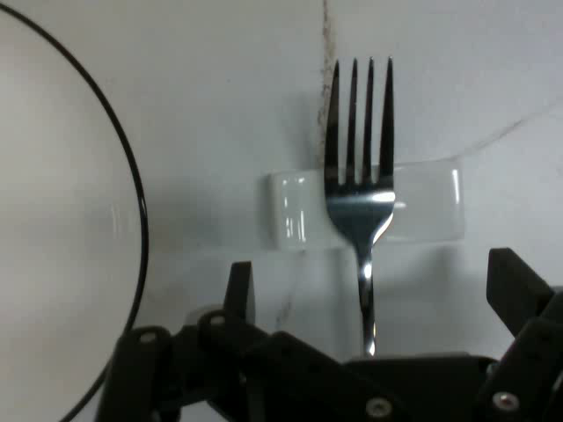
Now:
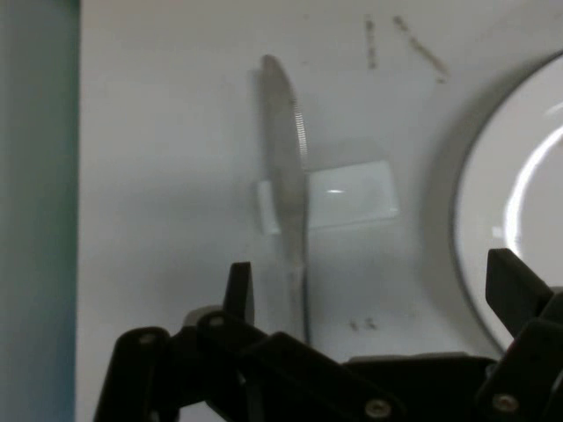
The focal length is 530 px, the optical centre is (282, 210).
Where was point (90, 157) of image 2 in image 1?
out of view
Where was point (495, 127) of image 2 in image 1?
out of view
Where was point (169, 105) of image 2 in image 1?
out of view
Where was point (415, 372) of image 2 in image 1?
on the gripper
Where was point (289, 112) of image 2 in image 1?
out of view
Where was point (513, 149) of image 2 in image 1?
out of view
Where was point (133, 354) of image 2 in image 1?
on the gripper
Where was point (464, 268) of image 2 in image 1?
out of view
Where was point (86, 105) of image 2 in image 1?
out of view
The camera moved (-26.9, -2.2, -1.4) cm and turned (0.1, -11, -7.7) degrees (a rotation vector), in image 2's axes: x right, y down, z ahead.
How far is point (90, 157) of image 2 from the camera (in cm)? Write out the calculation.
In image 1: out of view, so can't triangulate
Depth by eye: about 34.1 cm
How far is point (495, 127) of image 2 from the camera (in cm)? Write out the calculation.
In image 1: out of view, so can't triangulate
Depth by eye: about 27.4 cm
